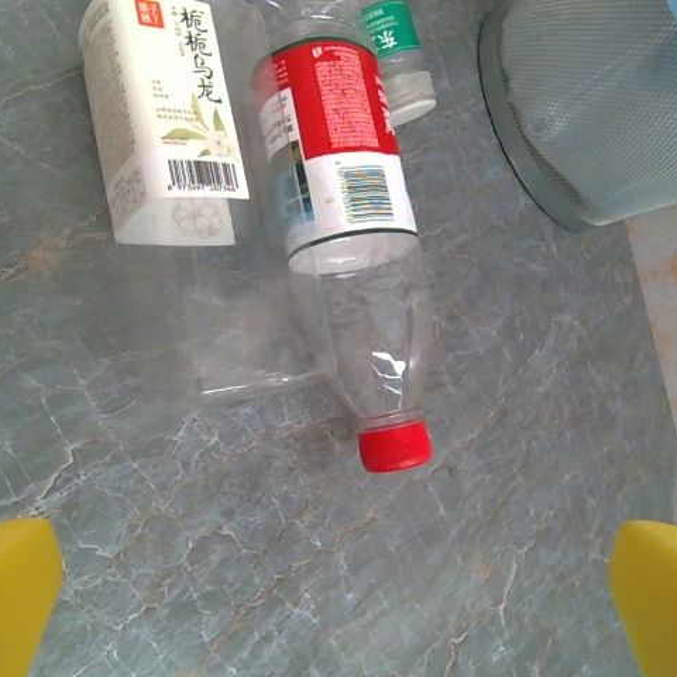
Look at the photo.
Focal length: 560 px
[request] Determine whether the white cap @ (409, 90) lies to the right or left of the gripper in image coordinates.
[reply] Right.
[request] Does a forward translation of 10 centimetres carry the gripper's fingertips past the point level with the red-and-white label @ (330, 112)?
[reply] Nope.
